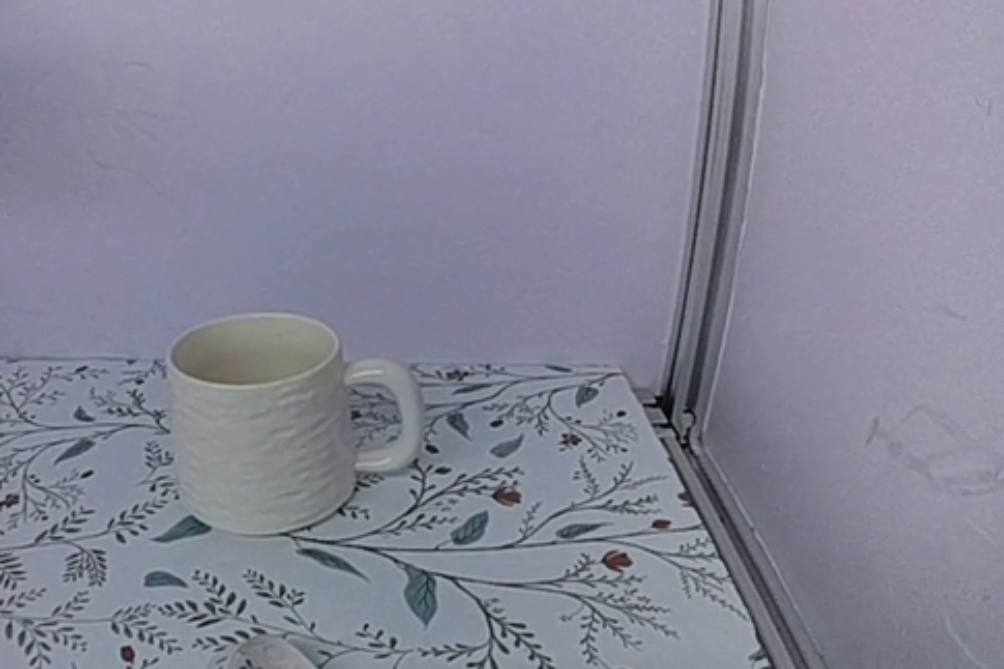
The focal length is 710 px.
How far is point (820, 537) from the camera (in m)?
0.347
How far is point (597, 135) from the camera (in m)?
0.453
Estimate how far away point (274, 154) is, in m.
0.453
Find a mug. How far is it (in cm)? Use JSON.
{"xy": [270, 460], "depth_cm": 32.3}
